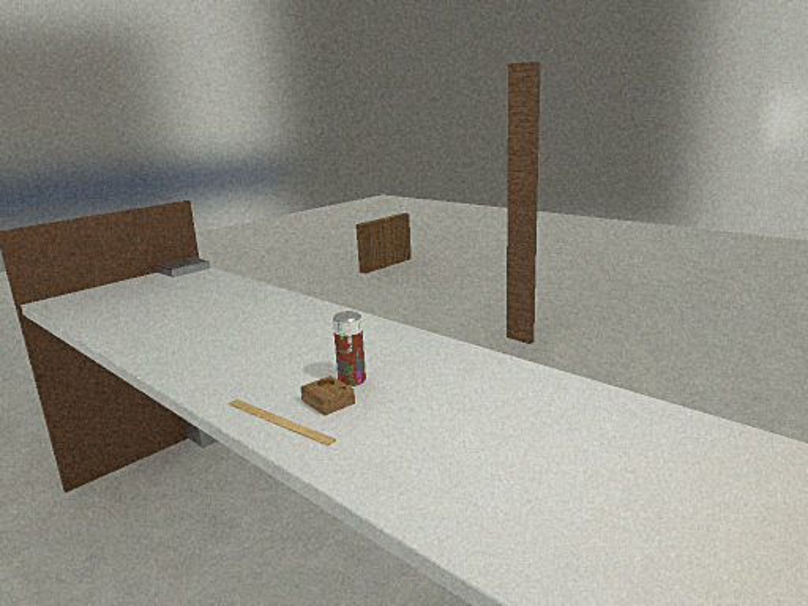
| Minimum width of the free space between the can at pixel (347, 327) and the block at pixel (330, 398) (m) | 0.02 |
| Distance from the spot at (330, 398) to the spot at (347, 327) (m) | 0.14 |
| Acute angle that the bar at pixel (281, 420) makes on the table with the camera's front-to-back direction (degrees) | 51 |
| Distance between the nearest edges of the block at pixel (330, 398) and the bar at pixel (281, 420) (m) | 0.05 |
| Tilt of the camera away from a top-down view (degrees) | 71 |
